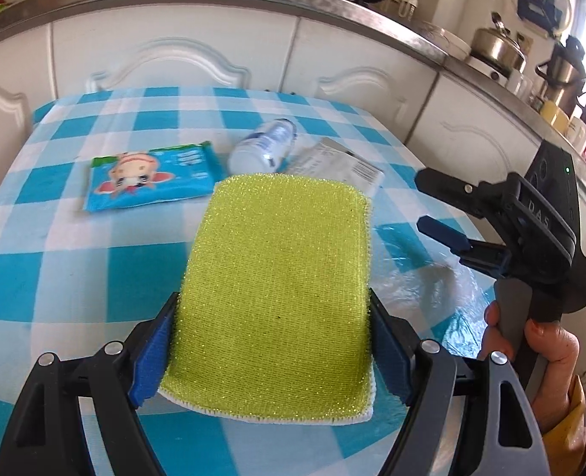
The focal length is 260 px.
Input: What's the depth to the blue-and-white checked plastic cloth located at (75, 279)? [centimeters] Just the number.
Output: 12
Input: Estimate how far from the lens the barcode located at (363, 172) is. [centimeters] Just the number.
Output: 26
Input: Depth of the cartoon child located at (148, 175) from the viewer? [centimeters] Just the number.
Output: 18
